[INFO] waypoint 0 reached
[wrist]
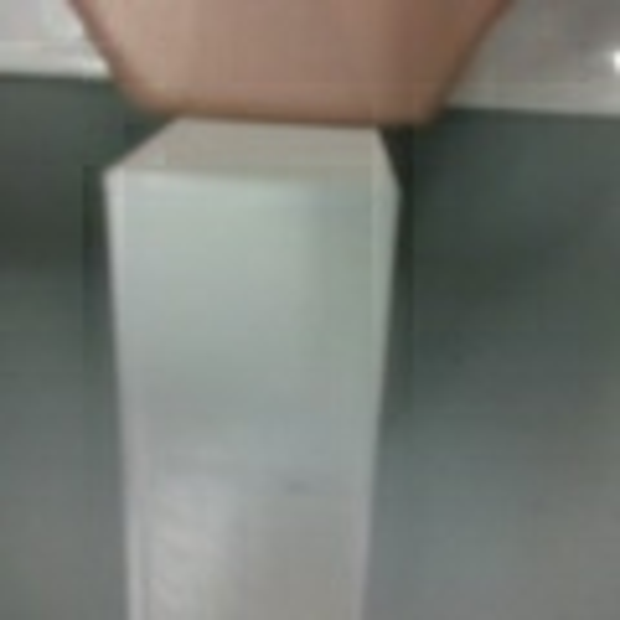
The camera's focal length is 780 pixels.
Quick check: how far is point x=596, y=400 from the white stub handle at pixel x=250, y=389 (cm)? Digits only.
10.0

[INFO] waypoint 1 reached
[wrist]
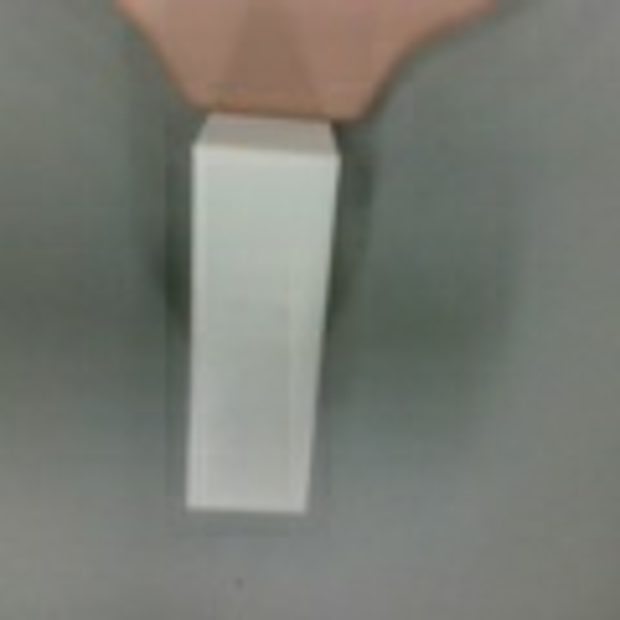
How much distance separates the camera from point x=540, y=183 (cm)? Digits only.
14.9

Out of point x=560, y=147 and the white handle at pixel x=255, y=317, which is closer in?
white handle at pixel x=255, y=317

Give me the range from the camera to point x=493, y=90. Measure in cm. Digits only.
14.2

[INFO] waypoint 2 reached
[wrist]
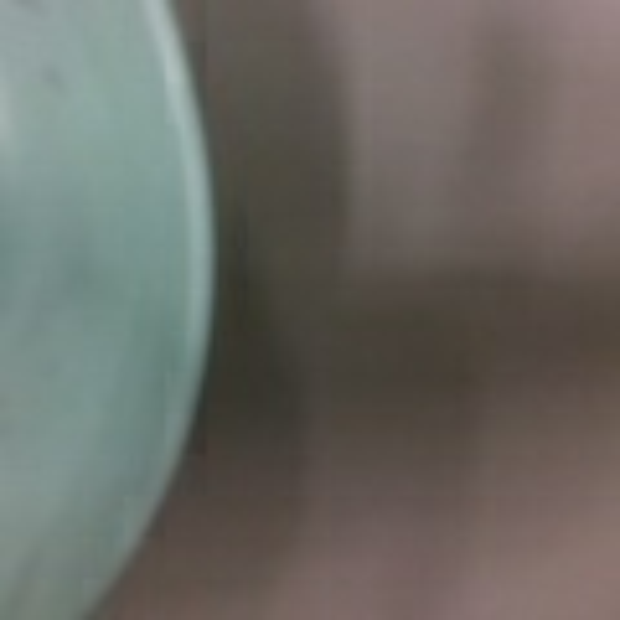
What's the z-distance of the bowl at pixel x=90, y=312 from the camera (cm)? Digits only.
10.7

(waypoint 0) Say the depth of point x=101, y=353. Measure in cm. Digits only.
14.1

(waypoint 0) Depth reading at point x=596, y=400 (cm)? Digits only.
14.1

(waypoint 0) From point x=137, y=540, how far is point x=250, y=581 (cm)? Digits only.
1.0

